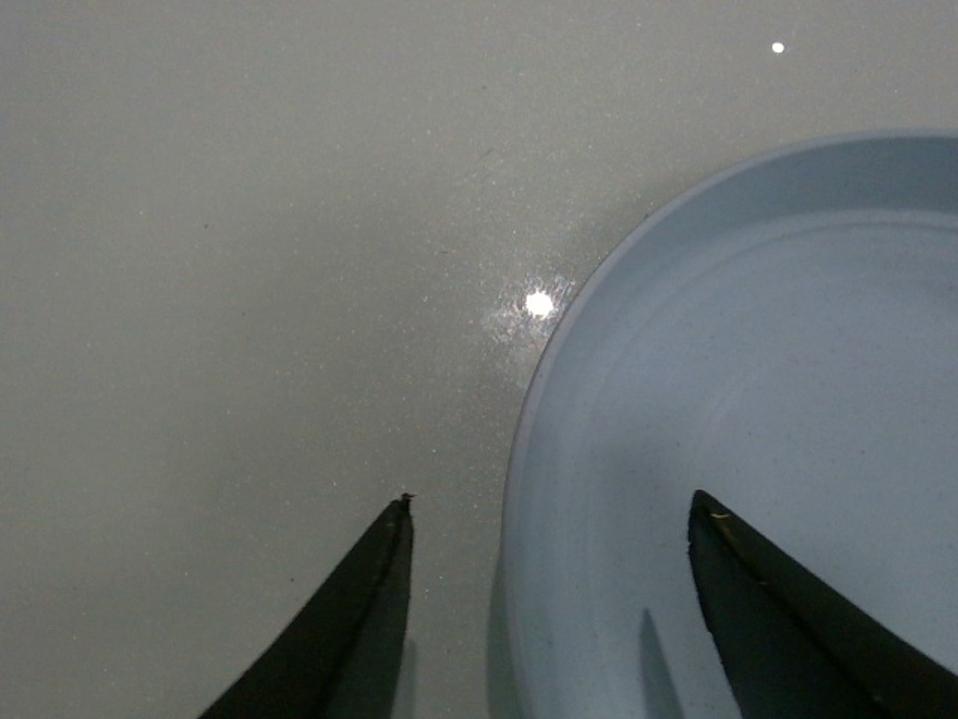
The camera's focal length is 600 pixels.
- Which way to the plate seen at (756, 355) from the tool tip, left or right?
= right
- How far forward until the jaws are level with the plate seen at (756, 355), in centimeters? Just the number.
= 5.1
